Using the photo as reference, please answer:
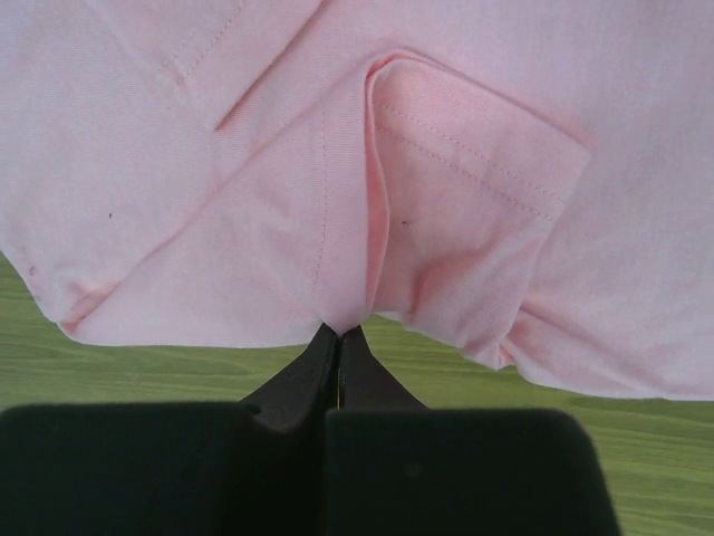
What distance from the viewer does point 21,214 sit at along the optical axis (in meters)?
0.195

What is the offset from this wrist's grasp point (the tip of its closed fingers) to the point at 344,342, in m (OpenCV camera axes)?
(0.001, 0.002, -0.031)

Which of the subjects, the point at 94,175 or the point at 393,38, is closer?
the point at 393,38

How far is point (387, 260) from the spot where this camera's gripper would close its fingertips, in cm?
2.7

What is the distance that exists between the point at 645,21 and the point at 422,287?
9.4 centimetres

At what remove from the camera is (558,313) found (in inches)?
6.23

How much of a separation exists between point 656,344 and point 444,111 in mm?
113

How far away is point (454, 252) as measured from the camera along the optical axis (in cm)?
14.3

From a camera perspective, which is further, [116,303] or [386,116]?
[116,303]

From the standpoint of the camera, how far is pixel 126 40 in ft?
0.468

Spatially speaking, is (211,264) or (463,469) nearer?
(463,469)

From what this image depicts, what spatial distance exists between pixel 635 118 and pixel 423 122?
2.30 inches

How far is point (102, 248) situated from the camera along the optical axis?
0.192m

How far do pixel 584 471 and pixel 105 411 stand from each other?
3.6 centimetres

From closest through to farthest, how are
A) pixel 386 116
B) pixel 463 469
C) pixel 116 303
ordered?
pixel 463 469 → pixel 386 116 → pixel 116 303

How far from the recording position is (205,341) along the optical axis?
0.199 meters

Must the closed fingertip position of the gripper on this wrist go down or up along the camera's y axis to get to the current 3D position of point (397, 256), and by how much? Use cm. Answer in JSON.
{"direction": "up", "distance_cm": 2.3}

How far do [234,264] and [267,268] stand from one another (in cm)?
1.5

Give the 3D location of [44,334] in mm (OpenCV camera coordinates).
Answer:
(-183, 35, 250)

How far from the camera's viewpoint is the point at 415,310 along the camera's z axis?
153 mm

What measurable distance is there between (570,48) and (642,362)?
0.374ft

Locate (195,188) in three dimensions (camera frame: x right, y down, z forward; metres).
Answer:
(-0.063, -0.033, 0.168)

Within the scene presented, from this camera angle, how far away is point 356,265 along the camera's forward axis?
0.147m

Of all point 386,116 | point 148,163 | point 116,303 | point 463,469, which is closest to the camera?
point 463,469

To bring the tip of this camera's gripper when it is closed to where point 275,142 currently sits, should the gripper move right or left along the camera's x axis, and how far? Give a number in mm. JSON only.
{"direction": "left", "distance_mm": 22}

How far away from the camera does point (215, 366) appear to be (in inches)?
8.92

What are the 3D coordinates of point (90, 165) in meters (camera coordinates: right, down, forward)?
(-0.109, -0.044, 0.175)
